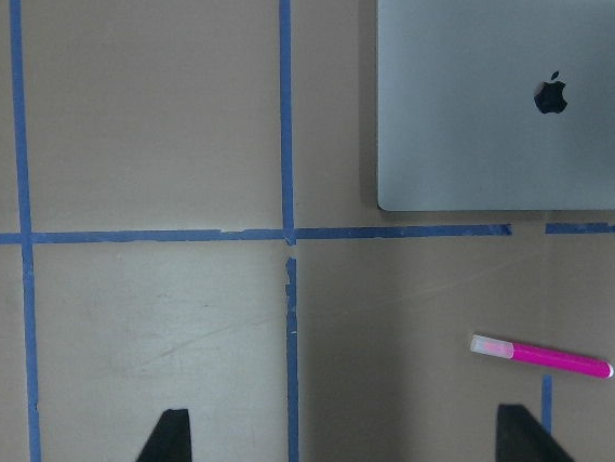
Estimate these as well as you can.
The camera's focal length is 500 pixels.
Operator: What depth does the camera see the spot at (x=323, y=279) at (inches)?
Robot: 18.2 inches
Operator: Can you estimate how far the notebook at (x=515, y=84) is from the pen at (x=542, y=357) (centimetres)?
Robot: 25.1 centimetres
